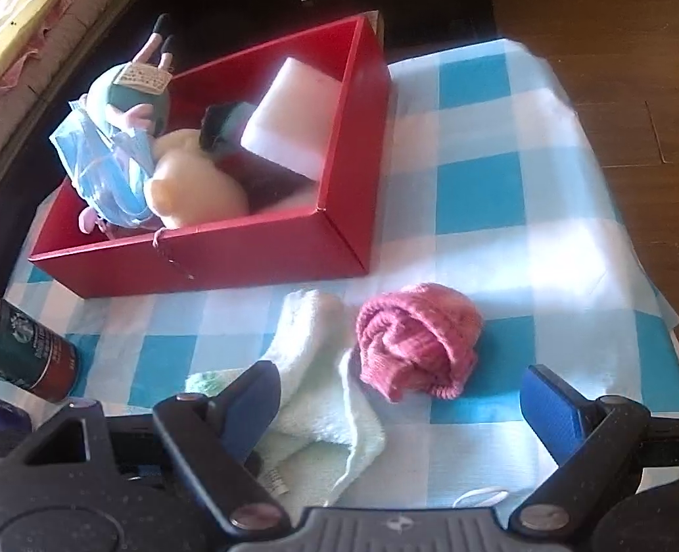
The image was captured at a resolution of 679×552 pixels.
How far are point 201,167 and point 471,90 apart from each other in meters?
0.205

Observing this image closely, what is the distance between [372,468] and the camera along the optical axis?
9.57 inches

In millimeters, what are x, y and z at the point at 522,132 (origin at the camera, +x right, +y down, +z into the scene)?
(121, -96, 302)

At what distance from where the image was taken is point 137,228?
35.4 cm

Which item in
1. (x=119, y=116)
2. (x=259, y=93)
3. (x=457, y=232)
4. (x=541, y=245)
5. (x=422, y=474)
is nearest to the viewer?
(x=422, y=474)

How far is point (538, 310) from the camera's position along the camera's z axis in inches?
9.70

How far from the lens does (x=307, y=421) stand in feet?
0.832

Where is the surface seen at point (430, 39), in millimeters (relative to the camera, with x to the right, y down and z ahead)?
(154, -420, 791)

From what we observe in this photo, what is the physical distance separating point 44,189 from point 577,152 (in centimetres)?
63.6

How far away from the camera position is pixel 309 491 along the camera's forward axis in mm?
247

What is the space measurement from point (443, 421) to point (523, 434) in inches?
1.65

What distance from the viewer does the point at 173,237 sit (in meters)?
0.287

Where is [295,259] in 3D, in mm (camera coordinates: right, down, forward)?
(-26, -10, 293)

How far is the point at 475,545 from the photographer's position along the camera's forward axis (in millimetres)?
51

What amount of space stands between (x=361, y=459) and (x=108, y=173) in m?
0.247

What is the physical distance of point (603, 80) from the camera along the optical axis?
2.083 feet

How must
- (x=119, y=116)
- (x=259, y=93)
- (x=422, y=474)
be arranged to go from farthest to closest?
1. (x=259, y=93)
2. (x=119, y=116)
3. (x=422, y=474)

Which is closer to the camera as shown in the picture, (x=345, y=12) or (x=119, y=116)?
(x=119, y=116)

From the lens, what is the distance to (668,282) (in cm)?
46.1

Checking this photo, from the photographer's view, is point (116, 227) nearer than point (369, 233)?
No

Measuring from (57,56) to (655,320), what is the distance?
2.529ft

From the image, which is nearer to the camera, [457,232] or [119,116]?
[457,232]

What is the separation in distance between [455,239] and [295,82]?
148mm
